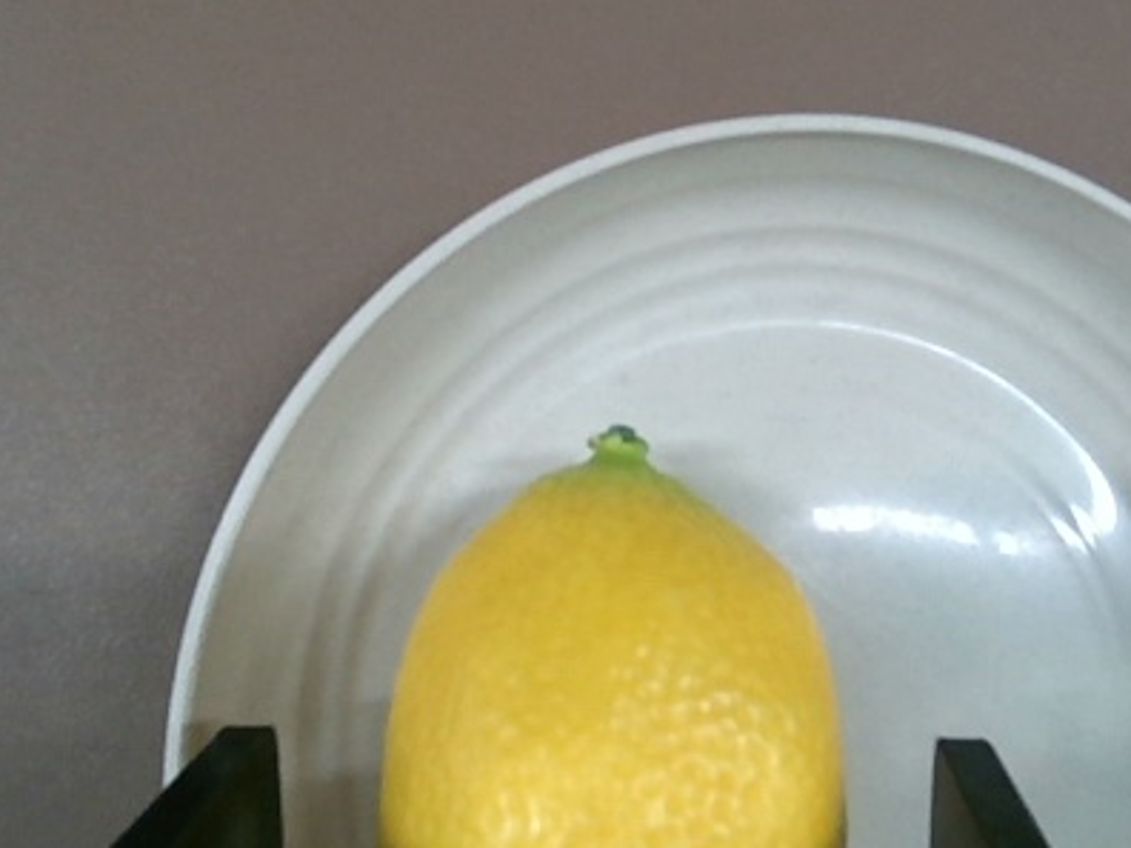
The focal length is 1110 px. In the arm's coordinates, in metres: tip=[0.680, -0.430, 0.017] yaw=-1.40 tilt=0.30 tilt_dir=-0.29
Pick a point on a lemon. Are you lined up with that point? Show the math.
Lemon: pixel (615, 832)
Spot straight below the gripper: (607, 790)
Offset right in the picture ≈ -0.002 m
Offset up in the picture ≈ 0.004 m
Picture right, in the arm's axes = (cos(yaw), sin(yaw)) = (cos(-1.40), sin(-1.40)) = (0.170, -0.985)
Picture up, in the arm's axes = (-sin(yaw), cos(yaw)) = (0.985, 0.170)
Move = offset right * picture right + offset up * picture up = -0.002 * (0.170, -0.985) + 0.004 * (0.985, 0.170) = (0.004, 0.003) m
Goal = tip + move = (0.680, -0.430) + (0.004, 0.003) = (0.684, -0.427) m
Length of the move = sqrt(0.004^2 + 0.003^2) = 0.005 m
Lined up (within 0.02 m)? 0.005 < 0.02, so yes
